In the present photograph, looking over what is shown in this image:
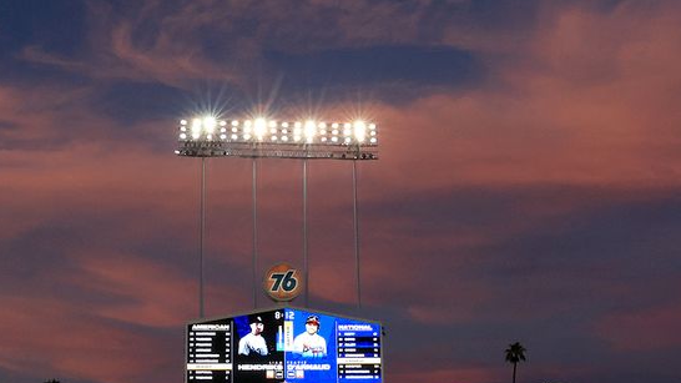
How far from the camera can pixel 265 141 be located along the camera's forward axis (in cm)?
6773

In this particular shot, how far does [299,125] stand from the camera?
2624 inches

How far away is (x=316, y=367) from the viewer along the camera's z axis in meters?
61.8

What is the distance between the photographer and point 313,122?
67231 millimetres

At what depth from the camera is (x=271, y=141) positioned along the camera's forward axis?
67.5m

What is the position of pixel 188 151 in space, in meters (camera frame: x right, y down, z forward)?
(-10.79, -2.78, 66.84)

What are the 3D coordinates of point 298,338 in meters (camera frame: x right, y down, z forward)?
(-2.81, 9.76, 62.02)

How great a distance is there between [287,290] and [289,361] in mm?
4727

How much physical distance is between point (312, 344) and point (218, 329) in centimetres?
627

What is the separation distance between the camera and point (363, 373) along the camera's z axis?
205ft

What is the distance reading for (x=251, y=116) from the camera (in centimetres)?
6743

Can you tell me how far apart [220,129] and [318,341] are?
16.6 m

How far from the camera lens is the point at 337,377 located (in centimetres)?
6199

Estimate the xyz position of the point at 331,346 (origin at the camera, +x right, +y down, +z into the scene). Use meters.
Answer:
(-0.67, 10.30, 62.37)

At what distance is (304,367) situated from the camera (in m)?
61.6
